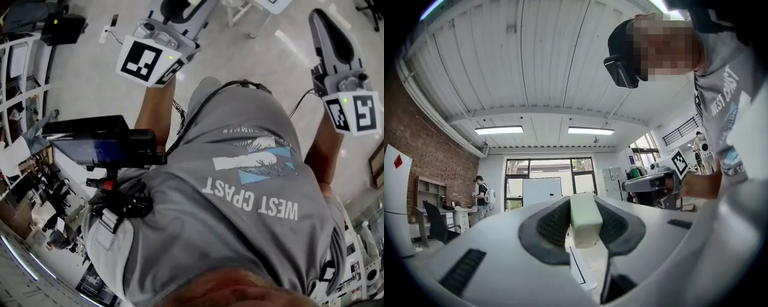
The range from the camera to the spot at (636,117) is 1.89 m.
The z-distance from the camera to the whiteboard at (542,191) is 2.66 m.
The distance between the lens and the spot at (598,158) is 3.40 m.
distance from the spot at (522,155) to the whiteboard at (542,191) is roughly 1.51 m
